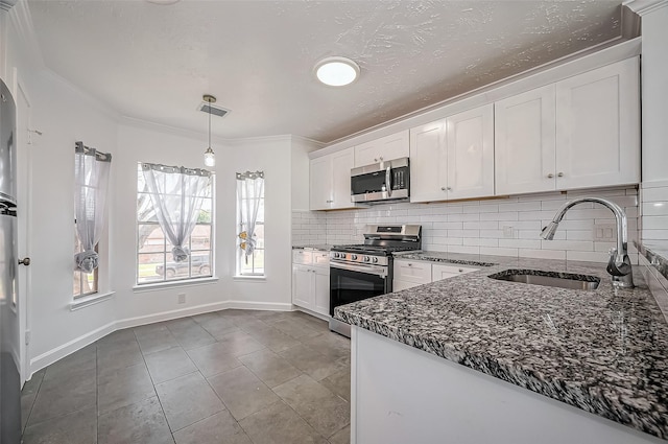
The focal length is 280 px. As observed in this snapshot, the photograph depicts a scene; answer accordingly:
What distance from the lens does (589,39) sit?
6.29 ft

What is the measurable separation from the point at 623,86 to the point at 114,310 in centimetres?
497

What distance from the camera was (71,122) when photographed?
267 cm

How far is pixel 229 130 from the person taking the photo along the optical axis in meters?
3.72

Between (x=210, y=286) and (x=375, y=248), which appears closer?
(x=375, y=248)

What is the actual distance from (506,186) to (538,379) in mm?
2154

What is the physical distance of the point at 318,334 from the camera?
3088 millimetres

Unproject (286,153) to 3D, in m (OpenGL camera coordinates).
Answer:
(-0.68, 0.99, -3.99)

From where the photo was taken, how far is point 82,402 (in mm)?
1896

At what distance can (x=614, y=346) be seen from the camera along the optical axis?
573 mm

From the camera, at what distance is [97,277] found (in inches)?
121

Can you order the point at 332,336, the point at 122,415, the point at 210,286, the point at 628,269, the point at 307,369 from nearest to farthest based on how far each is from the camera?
the point at 628,269 → the point at 122,415 → the point at 307,369 → the point at 332,336 → the point at 210,286

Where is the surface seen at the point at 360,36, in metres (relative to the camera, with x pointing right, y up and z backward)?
(0.18, 1.27, -1.90)

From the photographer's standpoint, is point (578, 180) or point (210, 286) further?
point (210, 286)

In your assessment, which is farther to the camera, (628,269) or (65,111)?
(65,111)

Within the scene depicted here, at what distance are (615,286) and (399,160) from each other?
2125mm

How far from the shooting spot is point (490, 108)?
2.35 metres

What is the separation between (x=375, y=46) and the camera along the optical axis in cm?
200

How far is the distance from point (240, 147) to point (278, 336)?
8.93ft

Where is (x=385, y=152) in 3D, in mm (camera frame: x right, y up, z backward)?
(589, 797, -3166)

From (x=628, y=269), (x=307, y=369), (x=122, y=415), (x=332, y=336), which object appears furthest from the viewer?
(x=332, y=336)

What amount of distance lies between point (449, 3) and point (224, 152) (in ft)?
11.1

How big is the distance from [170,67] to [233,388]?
258 centimetres
